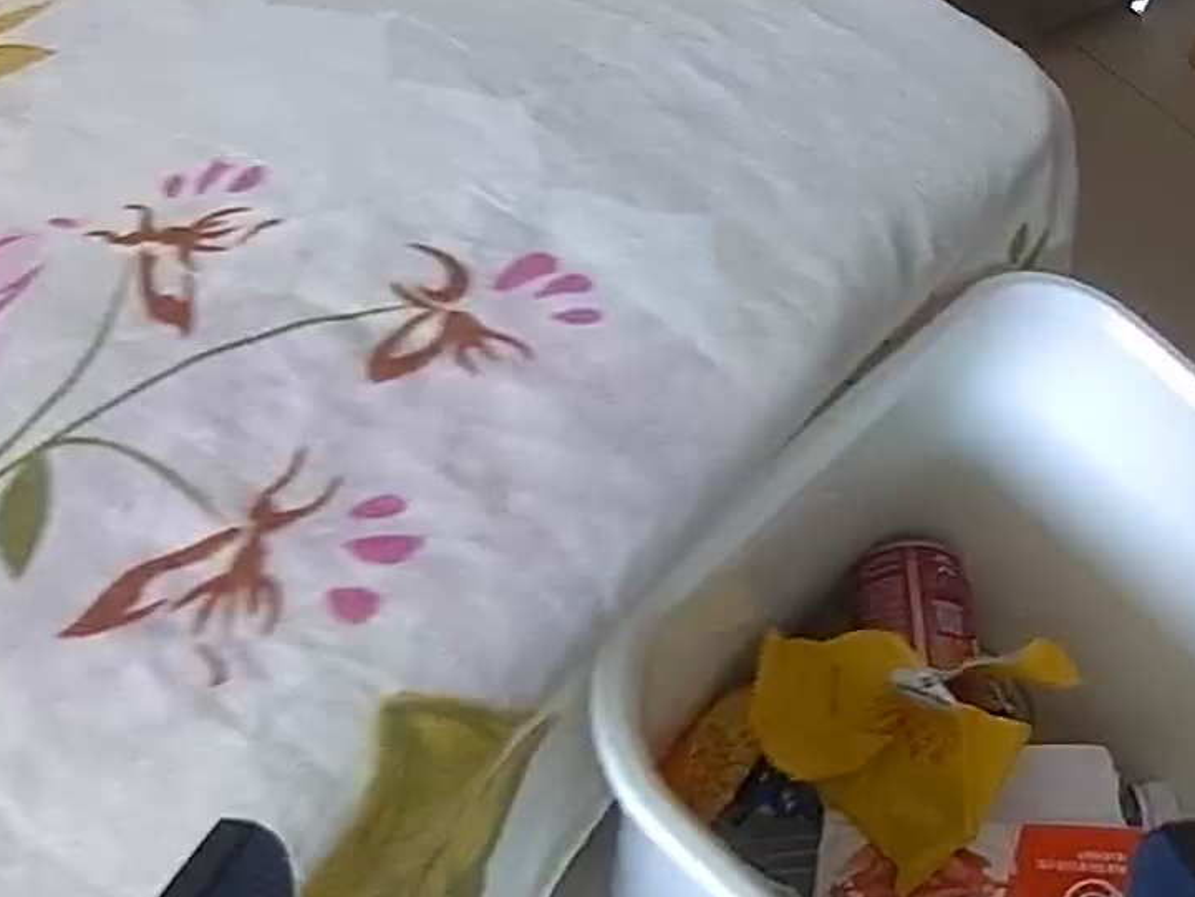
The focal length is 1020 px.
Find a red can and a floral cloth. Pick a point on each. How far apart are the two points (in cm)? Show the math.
Red can: pixel (917, 592), depth ≈ 38.9 cm
Floral cloth: pixel (87, 332), depth ≈ 18.1 cm
Gap in the image plane ≈ 22.0 cm
Depth gap = 38.9 - 18.1 = 20.8 cm
Total distance = √(gap in the image plane² + depth gap²) = √(22.0² + 20.8²) = 30.3 cm
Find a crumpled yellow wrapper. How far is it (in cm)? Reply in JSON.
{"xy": [885, 732], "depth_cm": 33.0}
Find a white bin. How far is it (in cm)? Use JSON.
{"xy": [1015, 300], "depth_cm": 30.0}
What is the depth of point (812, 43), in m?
0.266
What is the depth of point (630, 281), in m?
0.207
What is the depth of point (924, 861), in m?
0.330
